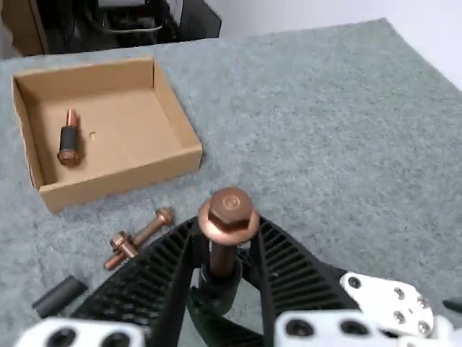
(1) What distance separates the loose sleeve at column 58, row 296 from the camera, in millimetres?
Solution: 272 mm.
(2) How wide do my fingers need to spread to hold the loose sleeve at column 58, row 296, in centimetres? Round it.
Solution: 2 cm.
